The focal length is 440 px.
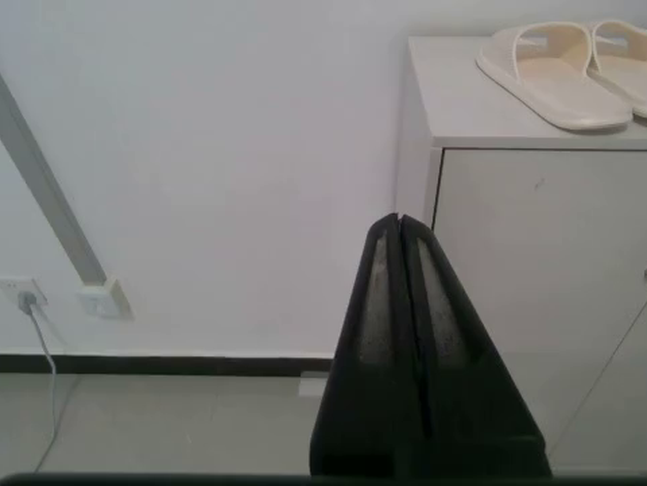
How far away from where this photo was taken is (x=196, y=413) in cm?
105.6

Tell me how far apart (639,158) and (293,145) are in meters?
0.49

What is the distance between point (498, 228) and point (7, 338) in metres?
1.14

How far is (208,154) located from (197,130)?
0.142ft

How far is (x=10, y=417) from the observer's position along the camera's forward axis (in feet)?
3.52

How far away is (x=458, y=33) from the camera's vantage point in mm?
604

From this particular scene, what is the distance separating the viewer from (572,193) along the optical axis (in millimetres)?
395

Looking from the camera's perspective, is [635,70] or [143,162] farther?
[143,162]

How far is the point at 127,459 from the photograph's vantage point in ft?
3.27

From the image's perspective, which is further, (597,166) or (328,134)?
(328,134)

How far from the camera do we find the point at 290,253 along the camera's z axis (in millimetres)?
863

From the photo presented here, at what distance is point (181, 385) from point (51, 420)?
0.29 meters

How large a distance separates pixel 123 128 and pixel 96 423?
0.72m

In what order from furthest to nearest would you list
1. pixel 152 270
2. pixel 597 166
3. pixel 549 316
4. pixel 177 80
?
1. pixel 152 270
2. pixel 177 80
3. pixel 549 316
4. pixel 597 166

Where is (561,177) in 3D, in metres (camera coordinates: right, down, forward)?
(0.217, -0.060, 0.384)

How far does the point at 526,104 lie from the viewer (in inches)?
16.21

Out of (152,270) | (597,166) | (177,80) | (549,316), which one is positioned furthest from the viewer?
(152,270)

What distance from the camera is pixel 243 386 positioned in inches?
43.15

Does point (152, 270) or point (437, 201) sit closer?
point (437, 201)

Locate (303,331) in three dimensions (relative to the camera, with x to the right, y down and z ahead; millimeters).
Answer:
(-47, 204, 1015)

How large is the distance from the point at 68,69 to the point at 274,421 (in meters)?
0.81

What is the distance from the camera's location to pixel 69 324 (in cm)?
103.7

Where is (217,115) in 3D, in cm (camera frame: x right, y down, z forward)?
(-16.5, -19.7, 69.7)
